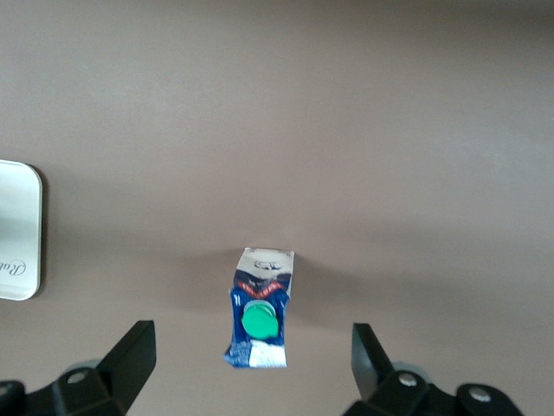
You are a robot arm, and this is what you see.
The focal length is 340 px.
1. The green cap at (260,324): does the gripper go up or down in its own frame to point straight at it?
down
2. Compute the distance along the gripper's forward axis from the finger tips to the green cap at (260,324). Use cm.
17.8
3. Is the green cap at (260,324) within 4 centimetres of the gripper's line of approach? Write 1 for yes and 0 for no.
0
